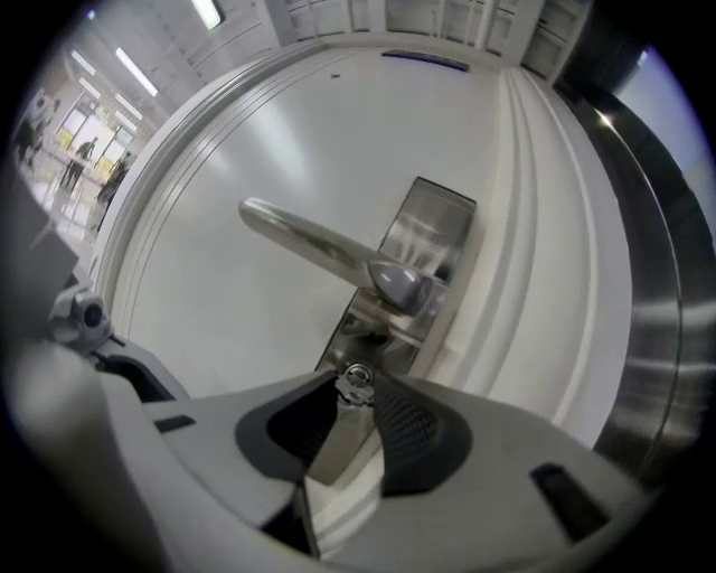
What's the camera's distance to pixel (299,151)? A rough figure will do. about 20 centimetres
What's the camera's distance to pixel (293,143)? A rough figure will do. about 20 centimetres
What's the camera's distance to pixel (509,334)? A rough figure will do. about 9 centimetres
